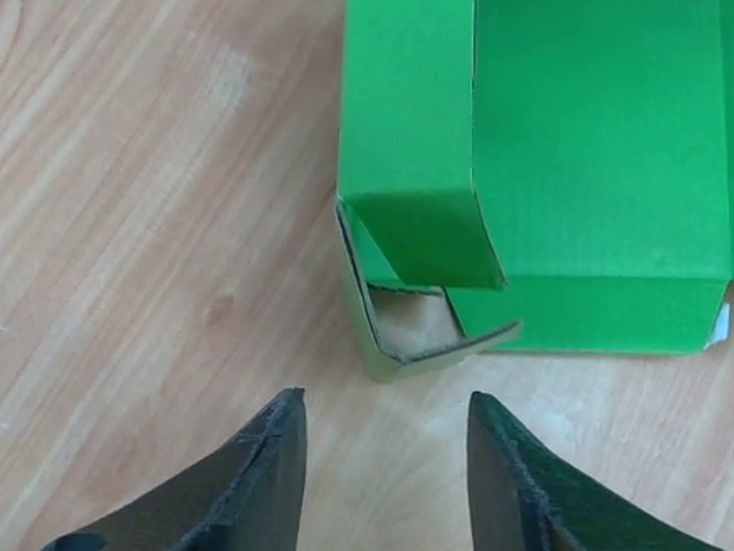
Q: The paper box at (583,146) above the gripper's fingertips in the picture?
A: Yes.
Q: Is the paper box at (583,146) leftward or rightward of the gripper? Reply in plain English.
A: right
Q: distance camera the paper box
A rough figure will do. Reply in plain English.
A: The camera is 20 centimetres from the paper box.
